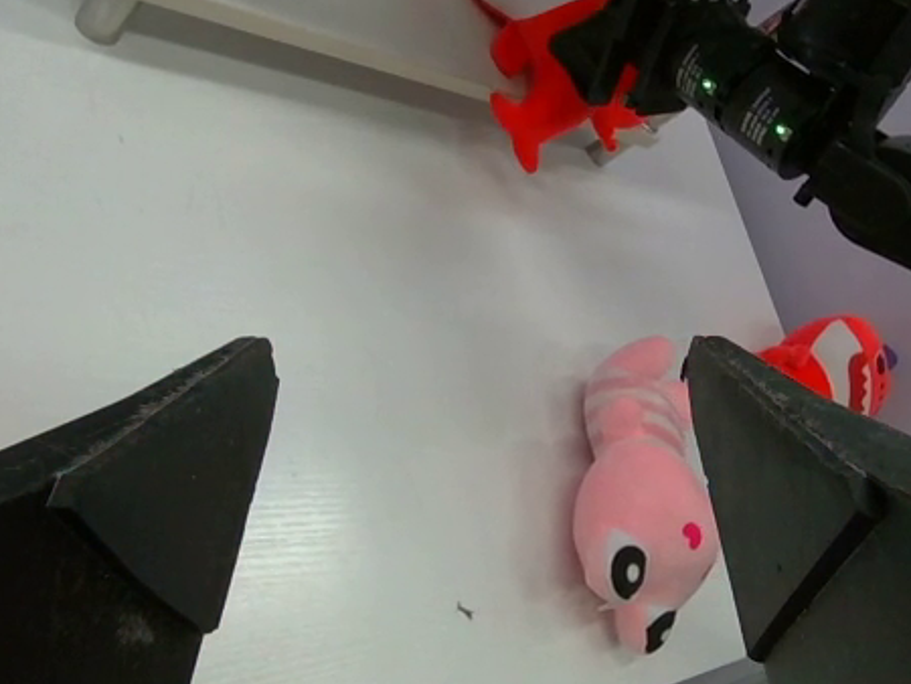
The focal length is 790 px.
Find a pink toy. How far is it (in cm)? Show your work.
Position in the image: (648, 545)
Endpoints: (607, 359), (667, 636)
Size in pixels = sqrt((667 - 607)**2 + (636 - 359)**2) = 283 px
Real size ~ 18.1 cm
Distance = focal length * real size / size in pixels = 790 * 18.1 / 283 = 50.5 cm
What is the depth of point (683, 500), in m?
0.475
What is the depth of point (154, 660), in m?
0.101
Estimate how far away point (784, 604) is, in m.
0.101
